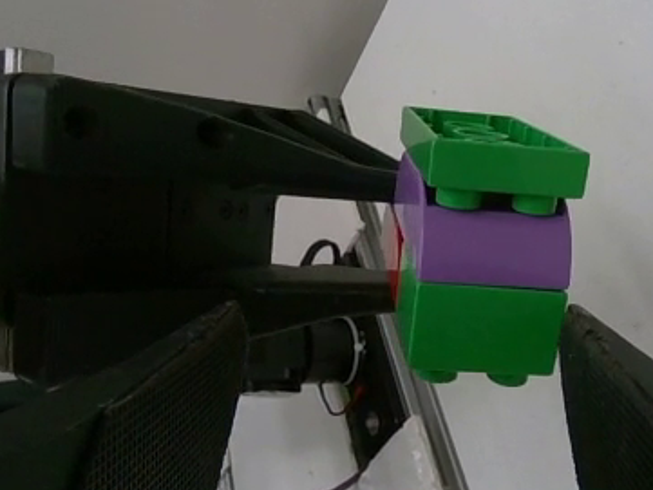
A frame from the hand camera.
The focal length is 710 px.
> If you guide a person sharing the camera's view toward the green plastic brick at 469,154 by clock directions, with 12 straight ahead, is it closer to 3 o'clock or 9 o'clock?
3 o'clock.
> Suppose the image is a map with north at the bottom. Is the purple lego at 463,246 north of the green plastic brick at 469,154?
Yes.
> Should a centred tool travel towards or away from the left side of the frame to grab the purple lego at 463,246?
Away from.
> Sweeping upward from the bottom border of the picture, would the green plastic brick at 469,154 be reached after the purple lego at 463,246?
Yes.
